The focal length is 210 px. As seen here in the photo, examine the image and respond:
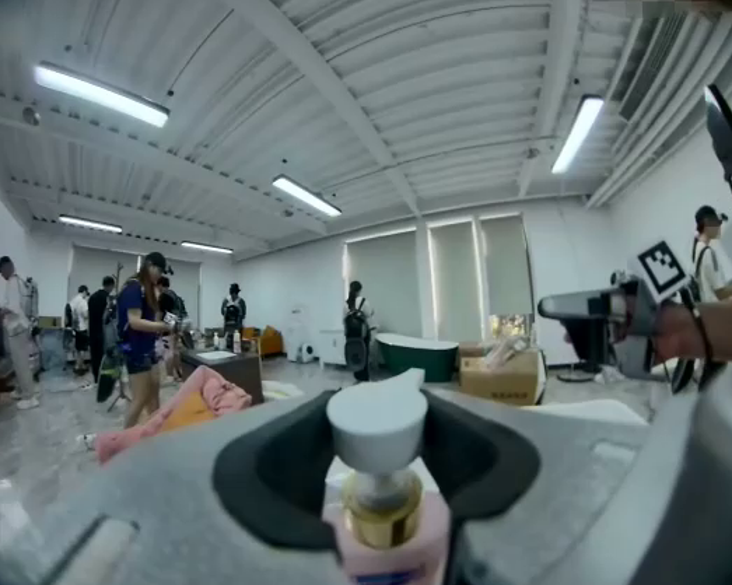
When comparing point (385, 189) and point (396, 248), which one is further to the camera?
point (396, 248)

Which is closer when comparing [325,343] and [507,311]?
[507,311]

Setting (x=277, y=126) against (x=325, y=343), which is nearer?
(x=277, y=126)

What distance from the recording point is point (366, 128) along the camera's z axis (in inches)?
67.95

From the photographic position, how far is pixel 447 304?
3579 millimetres

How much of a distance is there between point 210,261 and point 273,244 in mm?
1744

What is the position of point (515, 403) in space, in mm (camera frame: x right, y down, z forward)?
(1483, 1127, 1722)

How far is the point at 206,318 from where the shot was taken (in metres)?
4.594

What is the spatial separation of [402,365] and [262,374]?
247.9cm

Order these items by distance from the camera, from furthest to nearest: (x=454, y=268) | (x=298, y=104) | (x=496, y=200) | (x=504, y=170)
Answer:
(x=454, y=268) > (x=496, y=200) > (x=504, y=170) > (x=298, y=104)

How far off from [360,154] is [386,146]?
0.334m

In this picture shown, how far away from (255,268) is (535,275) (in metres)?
6.254

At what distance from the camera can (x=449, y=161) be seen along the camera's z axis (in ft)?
7.846

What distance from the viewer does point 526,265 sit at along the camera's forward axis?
2.987 meters

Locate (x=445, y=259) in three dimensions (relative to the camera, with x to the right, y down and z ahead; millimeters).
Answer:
(1417, -581, 3597)

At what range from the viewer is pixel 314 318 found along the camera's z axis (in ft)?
15.243

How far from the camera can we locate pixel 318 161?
2327 mm

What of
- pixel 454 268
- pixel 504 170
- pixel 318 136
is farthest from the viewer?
pixel 454 268

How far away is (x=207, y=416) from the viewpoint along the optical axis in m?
0.675

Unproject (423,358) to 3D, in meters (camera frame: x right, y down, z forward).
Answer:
(0.816, 0.954, 2.907)

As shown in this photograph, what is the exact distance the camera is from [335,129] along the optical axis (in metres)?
1.828

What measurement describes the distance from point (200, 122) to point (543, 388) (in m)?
4.289

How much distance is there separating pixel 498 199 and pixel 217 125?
3858 millimetres
